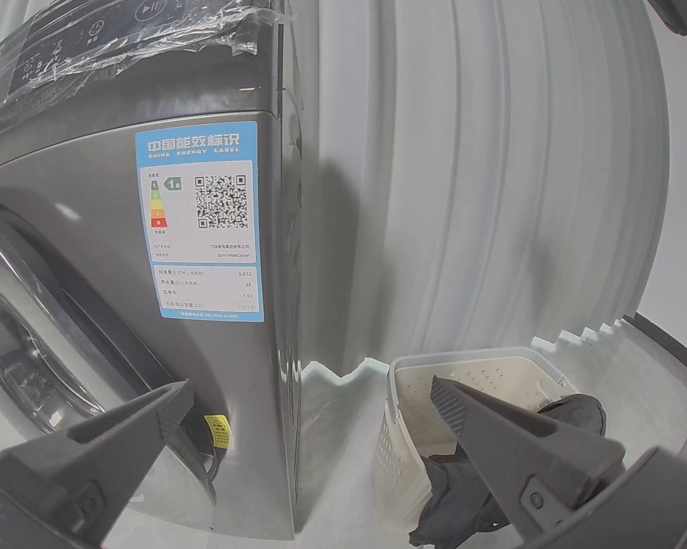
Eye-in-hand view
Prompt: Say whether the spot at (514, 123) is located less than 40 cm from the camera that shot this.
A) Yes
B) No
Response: B

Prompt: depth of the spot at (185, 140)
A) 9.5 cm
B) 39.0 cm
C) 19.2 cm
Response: A

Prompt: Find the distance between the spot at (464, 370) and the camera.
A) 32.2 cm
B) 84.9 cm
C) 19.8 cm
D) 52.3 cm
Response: D

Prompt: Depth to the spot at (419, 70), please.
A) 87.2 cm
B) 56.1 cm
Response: B

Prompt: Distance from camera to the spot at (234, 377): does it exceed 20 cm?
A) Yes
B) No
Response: B

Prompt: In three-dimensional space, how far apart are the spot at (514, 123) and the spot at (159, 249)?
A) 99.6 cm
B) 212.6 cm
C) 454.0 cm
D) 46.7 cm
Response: A

